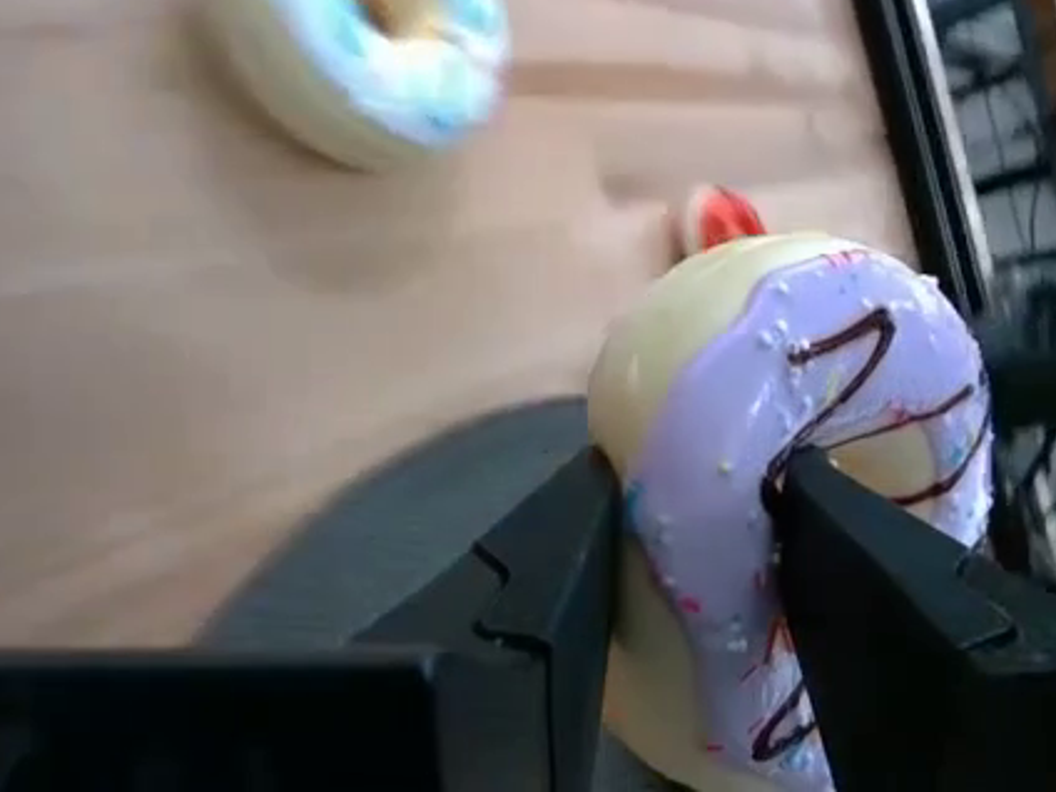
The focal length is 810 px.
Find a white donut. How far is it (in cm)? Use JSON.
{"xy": [374, 83], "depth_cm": 20.0}
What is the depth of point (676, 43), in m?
0.37
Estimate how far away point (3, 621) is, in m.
0.14
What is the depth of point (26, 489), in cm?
15.0
